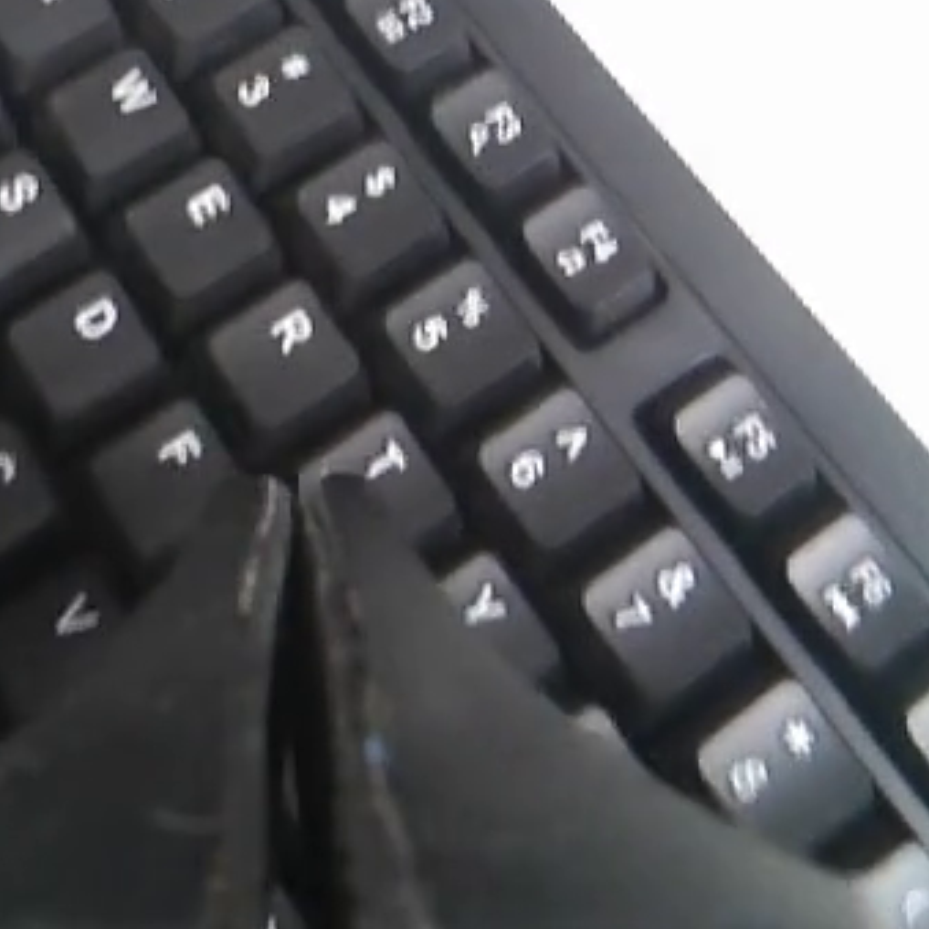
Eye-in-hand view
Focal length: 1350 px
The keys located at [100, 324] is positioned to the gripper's left.
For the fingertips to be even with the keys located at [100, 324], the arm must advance 4.5 cm.
